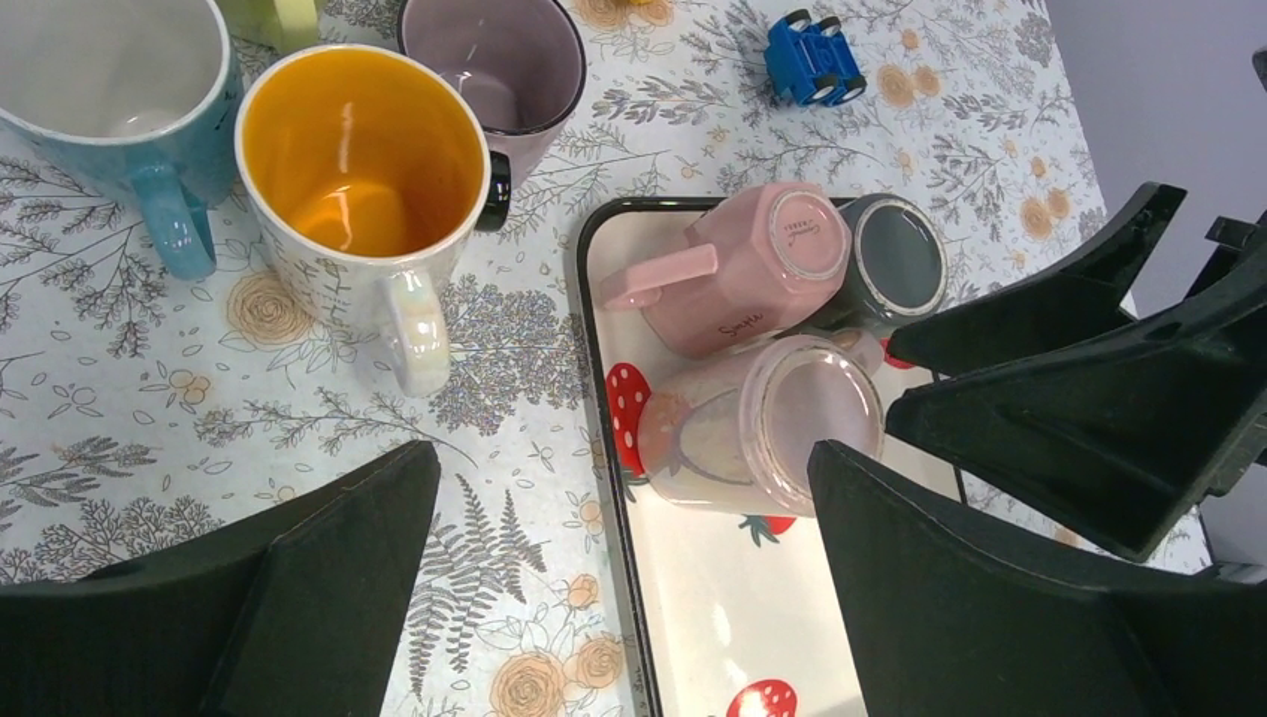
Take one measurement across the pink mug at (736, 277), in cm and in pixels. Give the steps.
Real size: about 12.5 cm
Opposite edges: (654, 331), (837, 212)
Size in the image = sqrt((837 - 654)^2 + (331 - 212)^2) = 218 px
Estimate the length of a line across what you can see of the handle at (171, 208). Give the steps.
Real size: about 4.3 cm
Opposite edges: (155, 164), (198, 277)
Size in the image = sqrt((198 - 155)^2 + (277 - 164)^2) = 121 px
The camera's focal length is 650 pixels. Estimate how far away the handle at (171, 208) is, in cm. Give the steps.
Distance from the camera = focal length * real size / size in the image = 650 * 4.3 / 121 = 23.1 cm
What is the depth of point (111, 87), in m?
0.295
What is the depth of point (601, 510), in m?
0.370
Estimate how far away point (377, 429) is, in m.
0.330
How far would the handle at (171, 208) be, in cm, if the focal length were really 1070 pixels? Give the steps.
Distance from the camera = focal length * real size / size in the image = 1070 * 4.3 / 121 = 38.0 cm
